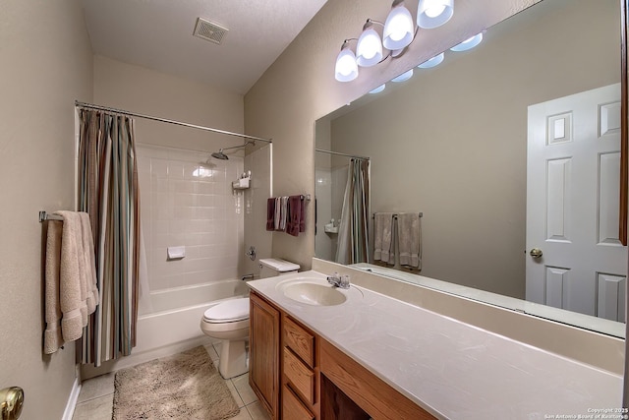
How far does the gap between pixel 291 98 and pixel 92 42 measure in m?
1.84

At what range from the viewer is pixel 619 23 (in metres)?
0.67

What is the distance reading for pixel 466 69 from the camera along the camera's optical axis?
1.02 metres

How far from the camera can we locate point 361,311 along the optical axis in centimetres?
109

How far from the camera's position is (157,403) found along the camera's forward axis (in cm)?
153

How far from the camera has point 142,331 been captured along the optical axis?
6.48ft

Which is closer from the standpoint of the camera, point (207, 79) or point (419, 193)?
point (419, 193)

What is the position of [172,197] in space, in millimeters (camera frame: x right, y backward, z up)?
(-1580, -2641, 142)

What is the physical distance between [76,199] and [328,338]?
6.39 ft

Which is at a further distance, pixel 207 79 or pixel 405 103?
pixel 207 79

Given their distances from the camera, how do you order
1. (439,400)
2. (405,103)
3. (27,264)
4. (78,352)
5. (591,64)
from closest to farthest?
(439,400), (591,64), (27,264), (405,103), (78,352)

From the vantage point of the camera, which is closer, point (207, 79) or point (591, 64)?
point (591, 64)

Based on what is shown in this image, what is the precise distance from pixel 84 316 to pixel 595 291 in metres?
2.06

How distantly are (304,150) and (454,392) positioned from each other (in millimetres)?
1720

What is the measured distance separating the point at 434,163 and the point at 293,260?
1.37 m

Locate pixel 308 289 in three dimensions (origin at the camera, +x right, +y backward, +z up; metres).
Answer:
(-0.04, -1.53, -0.51)

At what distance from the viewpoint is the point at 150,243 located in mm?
2508

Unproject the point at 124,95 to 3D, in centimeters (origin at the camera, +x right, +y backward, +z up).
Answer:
(-193, -240, 115)

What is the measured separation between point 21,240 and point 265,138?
1.99 m

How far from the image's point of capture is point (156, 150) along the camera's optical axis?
256cm

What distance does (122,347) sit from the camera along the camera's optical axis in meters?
1.76

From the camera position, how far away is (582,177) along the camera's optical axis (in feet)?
2.40

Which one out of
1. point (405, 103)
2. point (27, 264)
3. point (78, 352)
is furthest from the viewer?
point (78, 352)
